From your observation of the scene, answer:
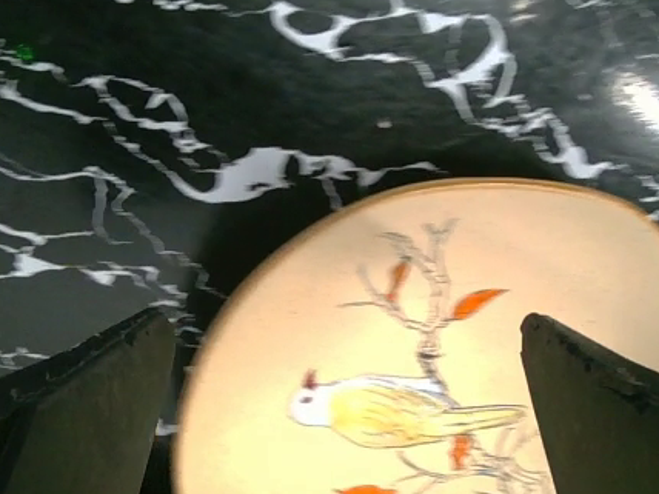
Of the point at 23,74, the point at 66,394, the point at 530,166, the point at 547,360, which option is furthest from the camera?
the point at 530,166

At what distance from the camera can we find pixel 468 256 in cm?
20.5

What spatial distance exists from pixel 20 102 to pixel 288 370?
0.115 metres

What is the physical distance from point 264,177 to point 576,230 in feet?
0.345

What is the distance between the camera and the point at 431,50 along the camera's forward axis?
0.179 metres

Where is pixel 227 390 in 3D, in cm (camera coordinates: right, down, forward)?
(-3.3, 4.6, 19.4)

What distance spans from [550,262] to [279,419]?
0.113 meters

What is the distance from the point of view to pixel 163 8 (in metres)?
0.158

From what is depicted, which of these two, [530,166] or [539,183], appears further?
[530,166]

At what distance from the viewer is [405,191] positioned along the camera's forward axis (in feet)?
0.556

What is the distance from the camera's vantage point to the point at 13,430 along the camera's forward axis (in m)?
0.082

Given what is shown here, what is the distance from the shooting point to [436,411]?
0.241 metres

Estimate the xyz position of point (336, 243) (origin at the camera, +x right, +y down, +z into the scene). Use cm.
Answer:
(0.2, -0.1, 17.9)

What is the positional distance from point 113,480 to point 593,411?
90mm

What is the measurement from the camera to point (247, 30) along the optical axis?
0.541ft

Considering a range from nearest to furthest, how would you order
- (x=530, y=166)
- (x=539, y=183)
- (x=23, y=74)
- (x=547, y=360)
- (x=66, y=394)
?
(x=66, y=394), (x=547, y=360), (x=23, y=74), (x=539, y=183), (x=530, y=166)

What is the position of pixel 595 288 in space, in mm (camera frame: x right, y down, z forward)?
(101, 16, 222)

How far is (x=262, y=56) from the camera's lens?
0.169 meters

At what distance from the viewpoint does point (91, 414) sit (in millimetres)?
105

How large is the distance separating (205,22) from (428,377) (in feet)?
0.488

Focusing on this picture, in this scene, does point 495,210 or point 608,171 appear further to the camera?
point 608,171

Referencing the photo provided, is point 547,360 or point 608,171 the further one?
point 608,171

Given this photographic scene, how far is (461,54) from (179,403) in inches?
6.08
